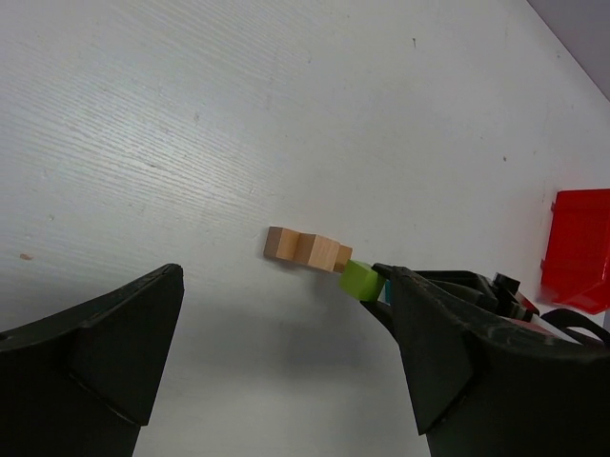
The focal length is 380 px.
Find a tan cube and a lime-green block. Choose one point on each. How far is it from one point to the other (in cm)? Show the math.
Tan cube: at (316, 251), depth: about 29.2 cm
Lime-green block: at (363, 283), depth: about 29.1 cm
Gap in the image plane: about 4.4 cm
Depth gap = 29.2 - 29.1 = 0.1 cm
Straight-line distance = sqrt(gap in the image plane^2 + depth gap^2) = sqrt(4.4^2 + 0.1^2) = 4.4 cm
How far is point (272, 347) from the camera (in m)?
0.33
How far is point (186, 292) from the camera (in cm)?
29.2
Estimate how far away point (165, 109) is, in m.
0.28
